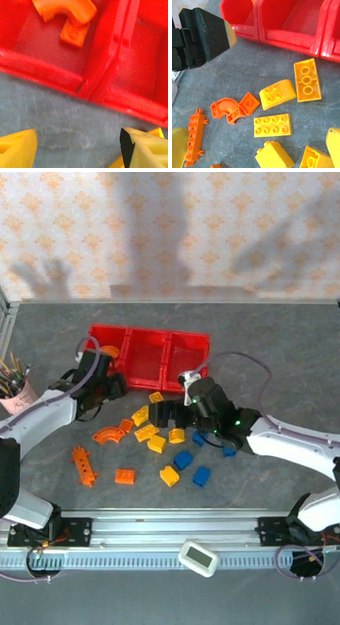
### how far do the fingers have to go forward to get to the orange curved lego near <77, 8>
(in centimetres)
Around 13.7 cm to go.

### Please state the horizontal and vertical adjustment that aligns the gripper's axis with the orange curved lego near <77, 8>. (in centimetres)
I'd say 0.2 cm to the left and 8.3 cm up.

